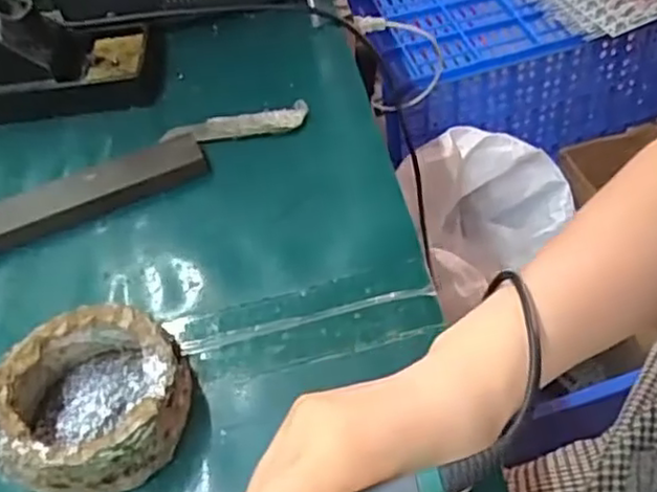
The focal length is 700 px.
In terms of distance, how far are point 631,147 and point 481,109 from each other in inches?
9.88

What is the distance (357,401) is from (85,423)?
0.485 feet

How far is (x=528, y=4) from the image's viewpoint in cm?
109.4

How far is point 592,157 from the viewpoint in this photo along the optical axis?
107.4cm

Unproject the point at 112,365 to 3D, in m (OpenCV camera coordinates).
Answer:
(-0.113, 0.063, 0.381)

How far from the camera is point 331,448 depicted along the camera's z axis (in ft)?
0.852

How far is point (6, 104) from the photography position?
51.5 cm

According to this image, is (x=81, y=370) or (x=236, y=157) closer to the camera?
(x=81, y=370)

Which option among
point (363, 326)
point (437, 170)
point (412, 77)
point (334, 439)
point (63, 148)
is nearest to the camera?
point (334, 439)

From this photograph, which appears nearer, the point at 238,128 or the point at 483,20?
the point at 238,128

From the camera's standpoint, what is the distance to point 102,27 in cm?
54.5

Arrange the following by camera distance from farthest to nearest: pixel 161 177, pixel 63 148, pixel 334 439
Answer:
pixel 63 148 → pixel 161 177 → pixel 334 439

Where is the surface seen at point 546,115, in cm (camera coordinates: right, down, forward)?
(35.5, -21.2, 112.1)

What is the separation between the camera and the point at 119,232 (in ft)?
1.468

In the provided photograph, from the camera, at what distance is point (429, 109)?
1.031 metres

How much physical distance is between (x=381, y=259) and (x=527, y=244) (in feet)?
2.067

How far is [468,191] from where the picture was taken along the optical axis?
3.125 feet

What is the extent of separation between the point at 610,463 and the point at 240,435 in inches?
8.75

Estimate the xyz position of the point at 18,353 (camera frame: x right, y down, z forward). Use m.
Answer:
(-0.148, 0.052, 0.350)

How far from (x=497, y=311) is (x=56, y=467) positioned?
0.681ft

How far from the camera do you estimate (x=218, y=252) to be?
427 mm

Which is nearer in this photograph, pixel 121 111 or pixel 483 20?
pixel 121 111

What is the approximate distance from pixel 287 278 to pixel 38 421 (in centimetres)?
14.7
